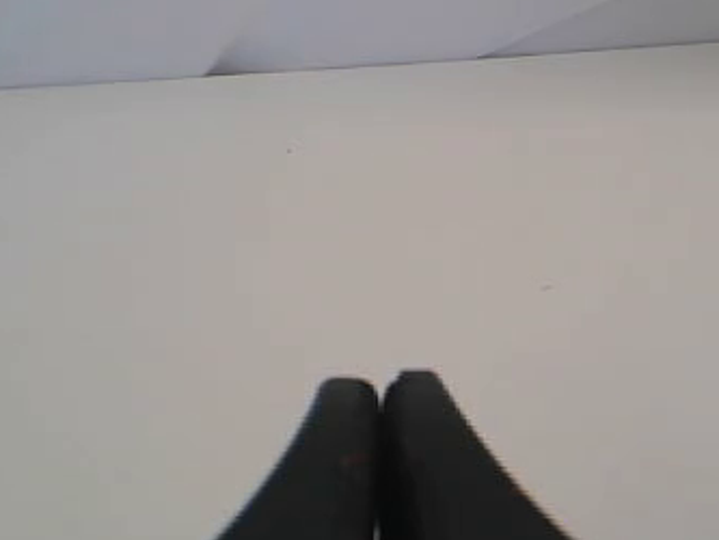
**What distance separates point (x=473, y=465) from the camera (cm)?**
Approximately 10.3 cm

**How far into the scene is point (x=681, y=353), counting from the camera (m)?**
Approximately 0.449 m

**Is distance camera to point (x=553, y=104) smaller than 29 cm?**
No

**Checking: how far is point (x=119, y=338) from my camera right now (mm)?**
Approximately 474 mm

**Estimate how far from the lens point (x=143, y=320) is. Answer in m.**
Approximately 0.483 m

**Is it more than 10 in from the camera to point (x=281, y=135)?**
Yes

